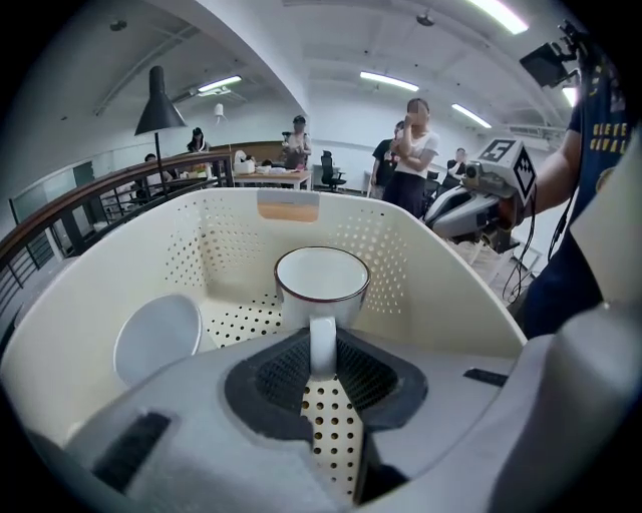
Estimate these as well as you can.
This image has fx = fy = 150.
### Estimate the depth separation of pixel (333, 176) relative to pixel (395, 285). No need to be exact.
approx. 380 cm

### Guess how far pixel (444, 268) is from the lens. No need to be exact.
approx. 8 cm

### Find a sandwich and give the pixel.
I can't find the sandwich in this picture.

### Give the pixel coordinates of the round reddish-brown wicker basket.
I'd need a view that shows the round reddish-brown wicker basket, and this one doesn't.

